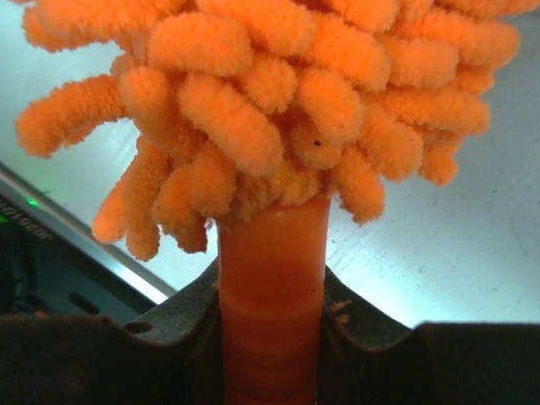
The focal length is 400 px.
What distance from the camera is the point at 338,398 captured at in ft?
0.221

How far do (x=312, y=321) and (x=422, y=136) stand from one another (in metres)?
0.047

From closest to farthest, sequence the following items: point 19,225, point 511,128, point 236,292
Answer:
point 236,292
point 511,128
point 19,225

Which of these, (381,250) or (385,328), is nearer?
(385,328)

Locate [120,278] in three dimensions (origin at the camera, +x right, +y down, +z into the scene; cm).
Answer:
(-7.3, 3.7, 19.6)

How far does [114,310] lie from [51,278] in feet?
0.109

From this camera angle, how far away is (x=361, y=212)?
0.247 feet

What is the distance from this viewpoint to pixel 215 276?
11.1 centimetres

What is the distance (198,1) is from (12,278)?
17.0 cm

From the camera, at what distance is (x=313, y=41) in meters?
0.067

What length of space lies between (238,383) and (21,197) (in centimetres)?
14.9

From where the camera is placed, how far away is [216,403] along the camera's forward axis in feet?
0.282

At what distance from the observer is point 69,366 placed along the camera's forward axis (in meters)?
0.033

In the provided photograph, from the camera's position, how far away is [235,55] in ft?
0.206

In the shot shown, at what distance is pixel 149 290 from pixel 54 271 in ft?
0.147

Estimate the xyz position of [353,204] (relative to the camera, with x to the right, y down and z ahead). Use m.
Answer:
(0.016, 0.000, 0.075)

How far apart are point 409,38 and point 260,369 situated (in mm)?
75

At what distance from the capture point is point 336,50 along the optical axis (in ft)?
0.218

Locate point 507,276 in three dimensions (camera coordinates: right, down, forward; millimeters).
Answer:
(110, 34, 181)

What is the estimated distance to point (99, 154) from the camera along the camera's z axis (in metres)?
0.179

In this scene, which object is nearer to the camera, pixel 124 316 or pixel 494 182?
pixel 494 182

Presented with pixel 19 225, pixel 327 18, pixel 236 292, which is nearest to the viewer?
pixel 327 18
